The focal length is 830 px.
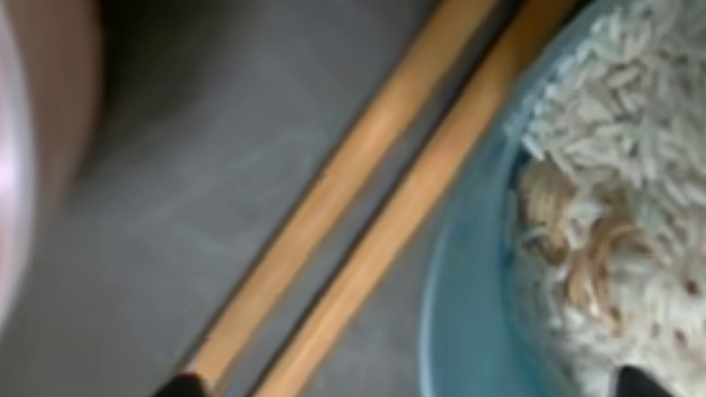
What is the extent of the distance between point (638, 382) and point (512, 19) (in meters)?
0.067

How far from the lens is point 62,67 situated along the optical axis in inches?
5.23

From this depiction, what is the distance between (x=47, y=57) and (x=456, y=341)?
8.3 centimetres

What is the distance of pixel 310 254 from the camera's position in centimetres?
15.9

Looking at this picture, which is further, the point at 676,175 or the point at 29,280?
the point at 29,280

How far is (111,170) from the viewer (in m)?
0.159

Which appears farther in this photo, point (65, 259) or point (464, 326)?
point (65, 259)

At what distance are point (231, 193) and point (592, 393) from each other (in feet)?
0.256

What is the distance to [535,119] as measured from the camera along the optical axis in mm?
141

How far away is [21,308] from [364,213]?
0.250ft

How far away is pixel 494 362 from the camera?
15.3 cm

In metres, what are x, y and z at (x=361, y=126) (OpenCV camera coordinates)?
(0.002, -0.013, 0.146)

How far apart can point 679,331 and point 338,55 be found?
8.0 centimetres

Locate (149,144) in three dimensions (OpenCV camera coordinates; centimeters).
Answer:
(-3.7, -1.0, 15.5)

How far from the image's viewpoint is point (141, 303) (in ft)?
0.559

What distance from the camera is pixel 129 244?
165mm

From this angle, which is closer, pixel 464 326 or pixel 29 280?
pixel 464 326

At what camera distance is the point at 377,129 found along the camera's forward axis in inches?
5.74

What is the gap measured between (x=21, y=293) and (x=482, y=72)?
0.104 m

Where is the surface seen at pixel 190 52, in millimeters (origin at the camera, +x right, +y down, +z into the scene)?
(-28, -26, 146)

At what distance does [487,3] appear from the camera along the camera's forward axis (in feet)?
0.437
